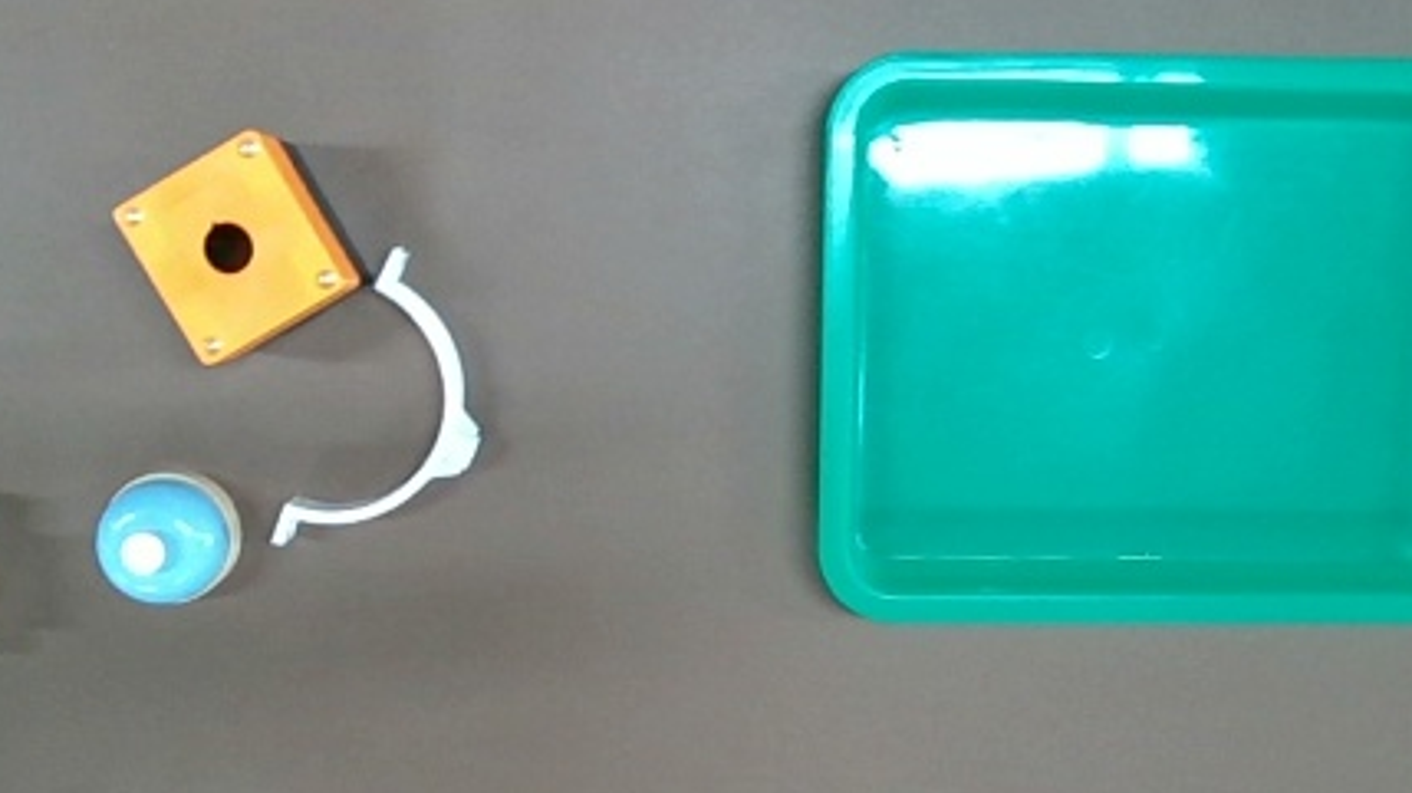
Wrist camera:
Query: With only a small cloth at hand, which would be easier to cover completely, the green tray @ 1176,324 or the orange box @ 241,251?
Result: the orange box
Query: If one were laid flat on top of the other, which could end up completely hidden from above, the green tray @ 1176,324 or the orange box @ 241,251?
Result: the orange box
